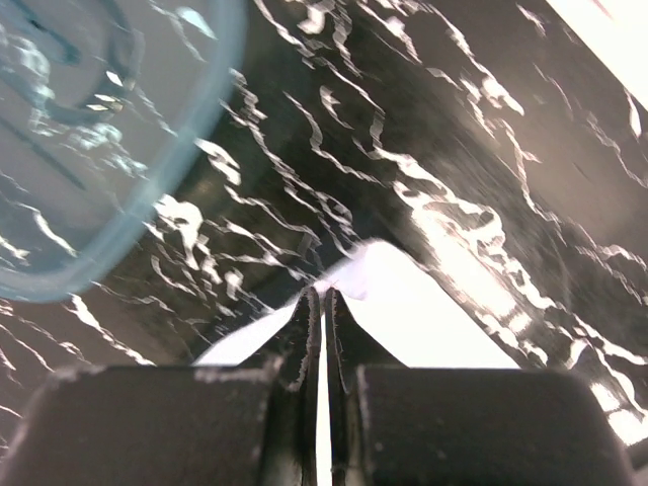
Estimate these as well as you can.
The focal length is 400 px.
Camera-to-pixel [626, 270] range in millimeters? Answer in JSON.
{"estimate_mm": 252}
Compared with pixel [186, 17], is pixel [2, 376] closer to the camera? Answer in JSON.
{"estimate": false}
For this image, determine the depth of pixel [575, 65]. (in millimeters) Answer in JSON.
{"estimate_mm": 229}
